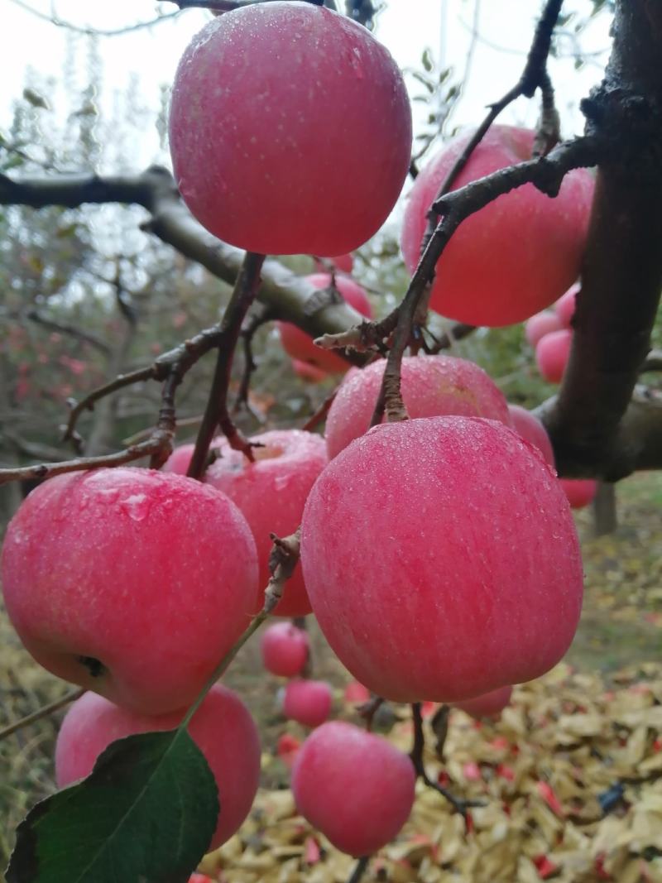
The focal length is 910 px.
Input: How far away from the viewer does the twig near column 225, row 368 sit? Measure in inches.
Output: 13.9 inches
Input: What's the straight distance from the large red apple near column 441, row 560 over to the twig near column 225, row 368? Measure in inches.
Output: 5.6 inches
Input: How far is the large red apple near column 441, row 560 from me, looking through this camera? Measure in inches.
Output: 9.7 inches
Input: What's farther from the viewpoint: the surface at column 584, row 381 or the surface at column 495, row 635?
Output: the surface at column 584, row 381
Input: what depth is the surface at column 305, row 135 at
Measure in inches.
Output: 10.6 inches
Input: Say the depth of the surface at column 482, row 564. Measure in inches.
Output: 9.7 inches
